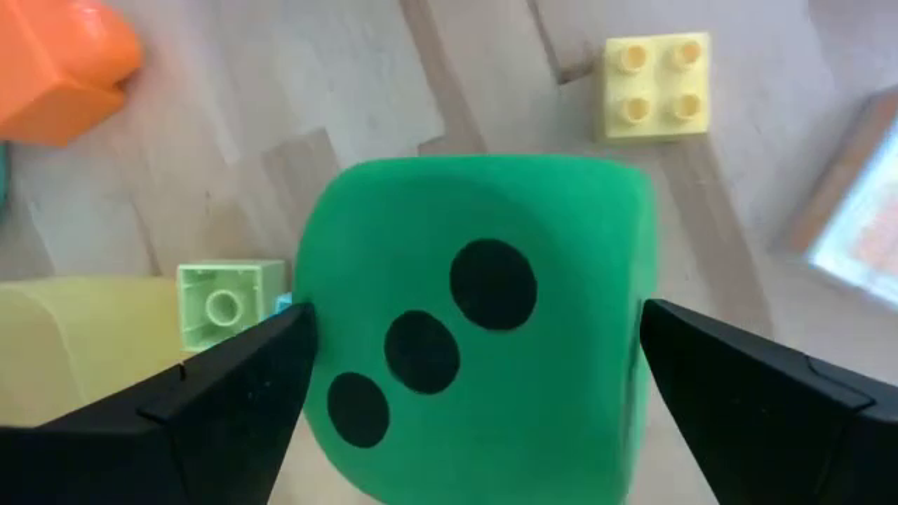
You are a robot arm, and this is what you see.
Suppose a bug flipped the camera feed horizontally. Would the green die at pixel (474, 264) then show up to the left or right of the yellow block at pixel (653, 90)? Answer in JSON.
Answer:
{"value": "right"}
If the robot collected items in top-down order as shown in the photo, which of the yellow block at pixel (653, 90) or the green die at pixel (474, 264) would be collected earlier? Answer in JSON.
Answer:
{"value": "the yellow block"}
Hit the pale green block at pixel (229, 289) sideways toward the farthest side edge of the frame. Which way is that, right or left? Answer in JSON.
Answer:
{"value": "right"}
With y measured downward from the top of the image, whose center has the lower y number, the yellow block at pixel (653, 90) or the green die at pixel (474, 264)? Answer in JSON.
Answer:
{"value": "the yellow block"}
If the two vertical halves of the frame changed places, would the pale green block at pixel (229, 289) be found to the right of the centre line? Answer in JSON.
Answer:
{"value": "yes"}
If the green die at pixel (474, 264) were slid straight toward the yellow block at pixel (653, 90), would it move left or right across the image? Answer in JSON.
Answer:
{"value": "right"}
